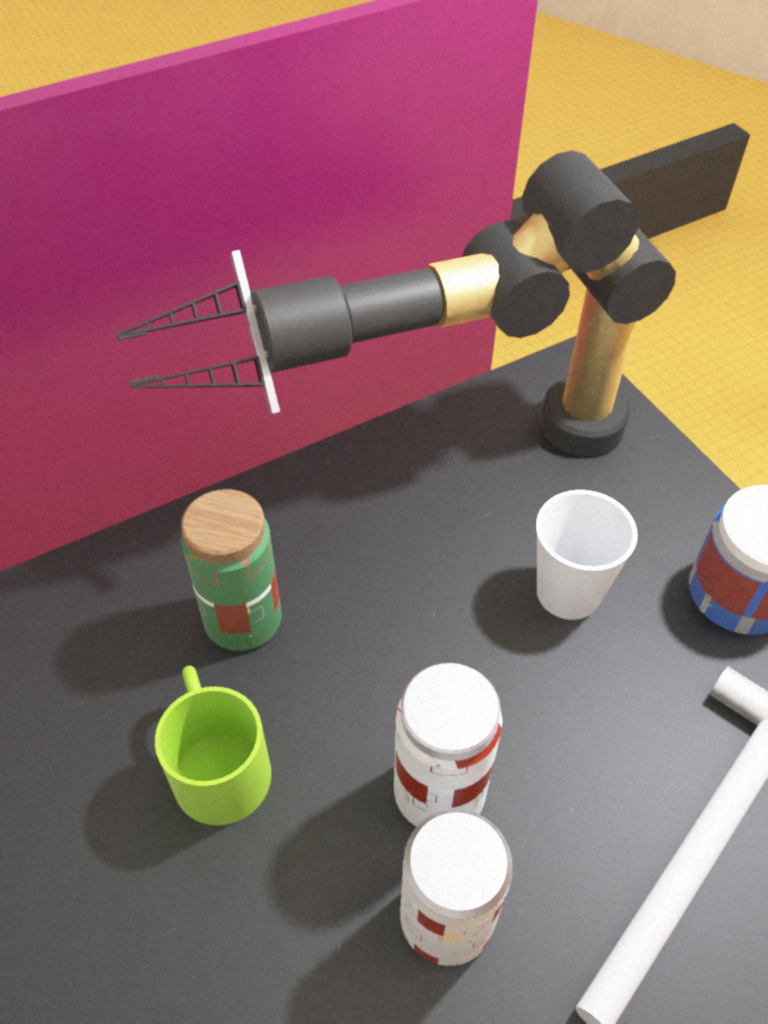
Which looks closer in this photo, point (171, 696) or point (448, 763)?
point (448, 763)

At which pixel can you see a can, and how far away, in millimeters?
(453, 885), 574 millimeters

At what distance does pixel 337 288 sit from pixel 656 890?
48.4cm

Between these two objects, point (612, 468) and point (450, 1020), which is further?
point (612, 468)

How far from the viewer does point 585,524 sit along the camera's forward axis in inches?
32.30

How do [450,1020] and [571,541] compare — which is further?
[571,541]

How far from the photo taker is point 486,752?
62.2 cm

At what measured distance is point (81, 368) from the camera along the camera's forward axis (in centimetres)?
95.3

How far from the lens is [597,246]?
2.405 ft

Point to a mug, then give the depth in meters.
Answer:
[213, 751], 0.750 meters

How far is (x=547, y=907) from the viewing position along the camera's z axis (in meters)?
0.684

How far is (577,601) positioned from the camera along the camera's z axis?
799 mm

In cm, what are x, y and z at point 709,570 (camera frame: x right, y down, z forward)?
(26.9, 4.8, 79.7)

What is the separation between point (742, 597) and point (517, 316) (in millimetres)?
291

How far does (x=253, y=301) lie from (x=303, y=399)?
44.7 centimetres

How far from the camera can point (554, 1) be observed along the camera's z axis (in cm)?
306.1

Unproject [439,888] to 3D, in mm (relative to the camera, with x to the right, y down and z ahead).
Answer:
(33, 224, 573)

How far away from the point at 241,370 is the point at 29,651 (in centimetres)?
40.0

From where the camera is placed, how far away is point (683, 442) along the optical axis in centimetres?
95.7
